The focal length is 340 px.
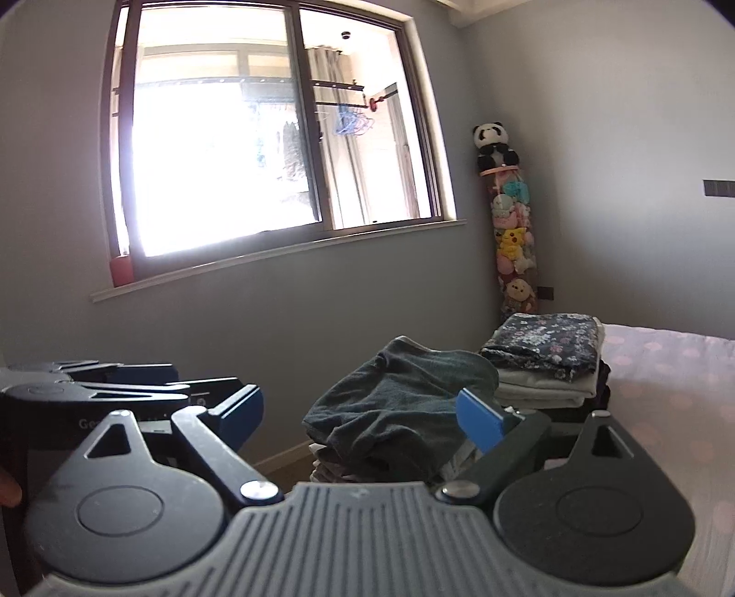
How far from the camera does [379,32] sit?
1722 mm

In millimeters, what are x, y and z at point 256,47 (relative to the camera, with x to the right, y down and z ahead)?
(-541, -1341, 1335)

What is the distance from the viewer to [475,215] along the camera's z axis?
1983mm

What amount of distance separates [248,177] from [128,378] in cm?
138.1

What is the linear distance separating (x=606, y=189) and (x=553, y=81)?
2.453 ft

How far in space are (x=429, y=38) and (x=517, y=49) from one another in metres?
0.59

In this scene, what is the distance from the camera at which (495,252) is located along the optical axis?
2.12 metres

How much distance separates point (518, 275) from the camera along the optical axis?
78.81 inches

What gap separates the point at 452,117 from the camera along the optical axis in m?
1.83

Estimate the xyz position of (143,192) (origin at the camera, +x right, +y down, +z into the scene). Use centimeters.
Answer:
(-86.2, -45.8, 110.7)

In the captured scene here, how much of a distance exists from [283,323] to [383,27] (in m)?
1.92

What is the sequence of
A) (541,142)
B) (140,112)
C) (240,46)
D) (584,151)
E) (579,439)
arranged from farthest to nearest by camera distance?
(541,142)
(584,151)
(240,46)
(140,112)
(579,439)

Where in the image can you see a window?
(275, 138)

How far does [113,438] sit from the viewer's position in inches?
2.66

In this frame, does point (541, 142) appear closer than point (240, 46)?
No

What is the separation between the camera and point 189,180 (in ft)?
4.01

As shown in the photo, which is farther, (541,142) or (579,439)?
(541,142)

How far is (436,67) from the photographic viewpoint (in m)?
1.74
